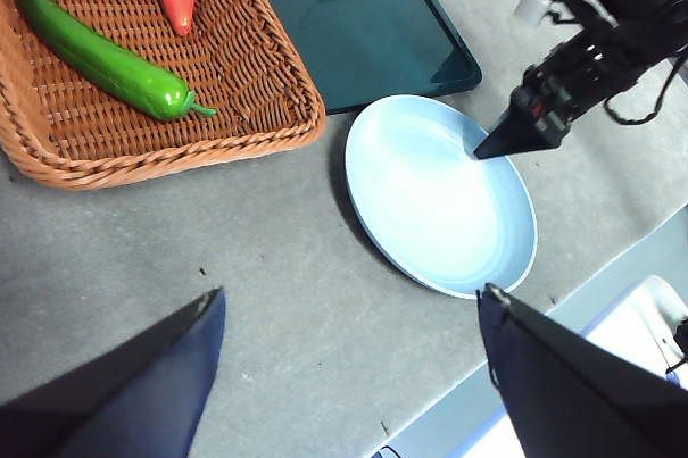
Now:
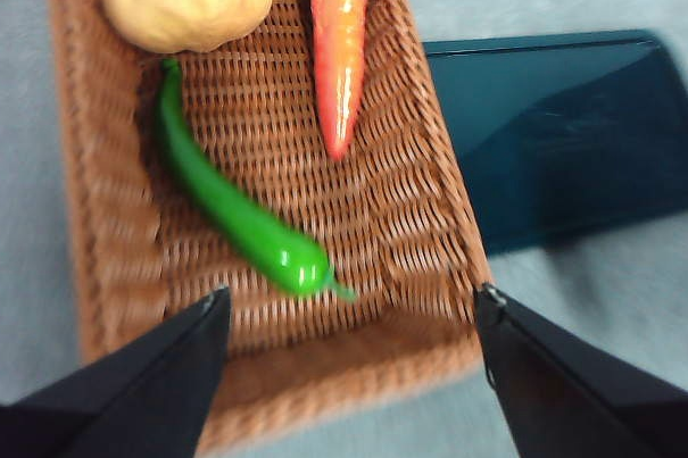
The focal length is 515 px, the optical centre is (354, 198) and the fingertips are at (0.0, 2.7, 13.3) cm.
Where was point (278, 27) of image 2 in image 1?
out of view
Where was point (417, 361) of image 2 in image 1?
[270, 137]
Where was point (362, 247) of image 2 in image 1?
[215, 99]
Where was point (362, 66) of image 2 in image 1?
out of view
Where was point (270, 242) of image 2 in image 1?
[138, 71]
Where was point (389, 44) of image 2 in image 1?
out of view
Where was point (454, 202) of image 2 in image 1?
[282, 42]
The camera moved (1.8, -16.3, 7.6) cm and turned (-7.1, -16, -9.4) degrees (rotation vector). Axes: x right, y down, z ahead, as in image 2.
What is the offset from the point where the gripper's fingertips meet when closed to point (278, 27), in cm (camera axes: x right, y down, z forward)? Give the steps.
Match in image 1: out of view, so can't triangulate
Estimated depth ≈ 35.1 cm
Right of the camera = (x - centre x) * depth / focal length = (278 - 354) * 35.1 / 515 = -5.2 cm
Down from the camera = (y - centre y) * depth / focal length = (27 - 198) * 35.1 / 515 = -11.7 cm
Offset = (right, down, depth) - fingertips = (-5.2, -11.7, 35.1) - (0.0, 2.7, 13.3) = (-5.2, -14.4, 21.8) cm
If I closed now, would that point be between the fingertips? no
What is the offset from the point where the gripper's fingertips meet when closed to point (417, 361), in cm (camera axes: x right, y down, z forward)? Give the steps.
Match in image 1: (270, 137)
Lens distortion: small
Without the rotation = (270, 137) rotated by (7.1, 16, 9.4) degrees = (431, 70)
Shift in y = 70 - 361 = -291 px
Pixels from centre = 70 - 198 = -128 px
Depth = (focal length * move down - pixels from centre * move ahead) / shift = (515 * (-16.3) - (-128) * 7.6) / (-291) = (-8394.5 - (-972.8)) / (-291) = -7421.7 / (-291) = 25.5 cm
Right of the camera = (x - centre x) * depth / focal length = (417 - 354) * 25.5 / 515 = 3.1 cm
Down from the camera = (y - centre y) * depth / focal length = (361 - 198) * 25.5 / 515 = 8.1 cm
Offset = (right, down, depth) - fingertips = (3.1, 8.1, 25.5) - (0.0, 2.7, 13.3) = (3.1, 5.4, 12.2) cm
If I closed now, would that point be between the fingertips? no
